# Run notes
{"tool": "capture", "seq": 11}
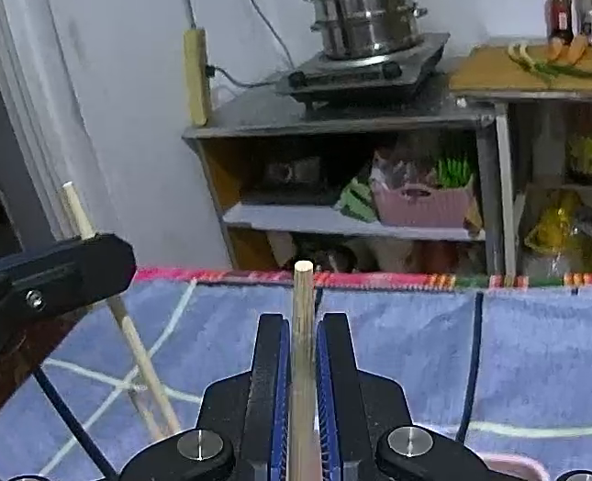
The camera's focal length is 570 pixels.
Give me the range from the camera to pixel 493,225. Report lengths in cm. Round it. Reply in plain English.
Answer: The estimated depth of pixel 493,225 from the camera is 115 cm.
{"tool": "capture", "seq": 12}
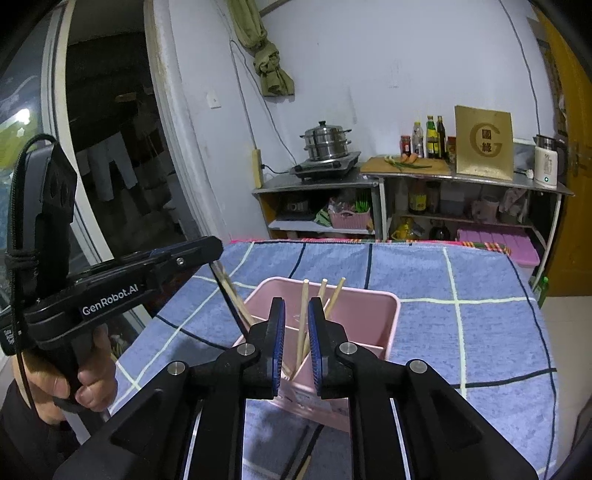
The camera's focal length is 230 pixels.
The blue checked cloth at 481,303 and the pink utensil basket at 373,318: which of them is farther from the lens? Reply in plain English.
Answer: Of the blue checked cloth at 481,303 and the pink utensil basket at 373,318, the one sitting further away is the blue checked cloth.
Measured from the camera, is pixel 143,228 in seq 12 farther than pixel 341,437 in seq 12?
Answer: yes
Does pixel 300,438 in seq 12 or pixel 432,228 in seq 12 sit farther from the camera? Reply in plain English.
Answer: Between pixel 432,228 in seq 12 and pixel 300,438 in seq 12, the one that lies farther from the camera is pixel 432,228 in seq 12.
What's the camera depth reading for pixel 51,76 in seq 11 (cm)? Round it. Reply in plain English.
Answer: The depth at pixel 51,76 in seq 11 is 107 cm.
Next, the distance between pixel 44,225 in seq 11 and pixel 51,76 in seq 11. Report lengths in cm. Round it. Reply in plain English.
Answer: Pixel 51,76 in seq 11 lies at a distance from pixel 44,225 in seq 11 of about 87 cm.
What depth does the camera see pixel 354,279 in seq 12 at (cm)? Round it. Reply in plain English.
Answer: The depth at pixel 354,279 in seq 12 is 42 cm.
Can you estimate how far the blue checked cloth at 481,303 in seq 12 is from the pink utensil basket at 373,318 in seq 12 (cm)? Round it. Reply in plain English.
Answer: The pink utensil basket at 373,318 in seq 12 and the blue checked cloth at 481,303 in seq 12 sit about 24 cm from each other.
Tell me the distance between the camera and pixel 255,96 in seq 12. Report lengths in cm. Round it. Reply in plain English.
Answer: The distance from the camera to pixel 255,96 in seq 12 is 124 cm.
